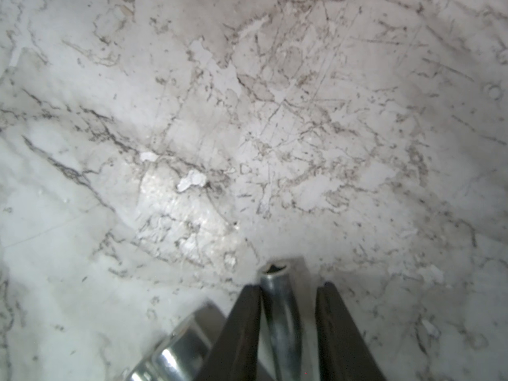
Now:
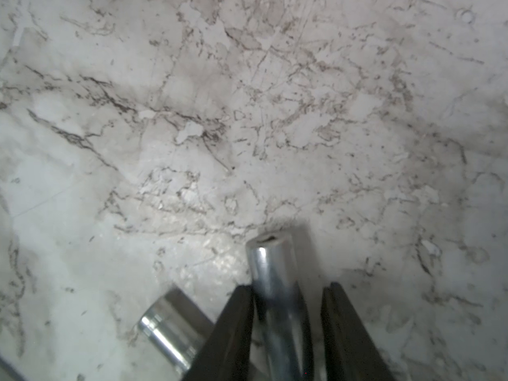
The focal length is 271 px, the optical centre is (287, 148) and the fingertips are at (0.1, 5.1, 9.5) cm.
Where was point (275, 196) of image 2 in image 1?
[276, 258]
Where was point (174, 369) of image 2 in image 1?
out of view
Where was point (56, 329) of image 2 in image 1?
[44, 366]
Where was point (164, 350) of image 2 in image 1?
out of view
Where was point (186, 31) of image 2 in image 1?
[195, 72]
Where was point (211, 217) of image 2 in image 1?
[209, 272]
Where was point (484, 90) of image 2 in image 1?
[503, 172]
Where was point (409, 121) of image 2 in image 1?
[422, 196]
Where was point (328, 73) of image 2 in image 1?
[342, 136]
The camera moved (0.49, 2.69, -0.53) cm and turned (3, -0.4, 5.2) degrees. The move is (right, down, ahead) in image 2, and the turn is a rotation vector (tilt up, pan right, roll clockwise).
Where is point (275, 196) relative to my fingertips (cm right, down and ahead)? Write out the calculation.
Same point in image 1: (276, 258)
Lens distortion: small
Corrected for the turn = (276, 258) rotated by (-3, 0.4, -5.2) degrees = (289, 275)
Shift in y = 275 - 196 = 79 px
Pixels from centre = 275 - 148 = 127 px
Depth = (focal length * move down - pixels from centre * move ahead) / shift = (271 * 2.69 - 127 * (-0.53)) / 79 = (728.99 - (-67.31)) / 79 = 796.3 / 79 = 10.1 cm
Right of the camera = (x - centre x) * depth / focal length = (275 - 287) * 10.1 / 271 = -0.4 cm
Down from the camera = (y - centre y) * depth / focal length = (196 - 148) * 10.1 / 271 = 1.8 cm
Offset = (right, down, depth) - fingertips = (-0.4, 1.8, 10.1) - (0.1, 5.1, 9.5) = (-0.5, -3.3, 0.6) cm
Between the fingers? no
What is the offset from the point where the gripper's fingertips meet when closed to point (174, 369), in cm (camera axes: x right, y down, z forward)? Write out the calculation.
Same point in image 1: out of view, so can't triangulate
Depth by eye: about 9.6 cm
Right of the camera: about -4.0 cm
Down from the camera: about 7.3 cm
Offset = (right, down, depth) - fingertips = (-4.0, 7.3, 9.6) - (0.1, 5.1, 9.5) = (-4.1, 2.2, 0.1) cm
Between the fingers? no
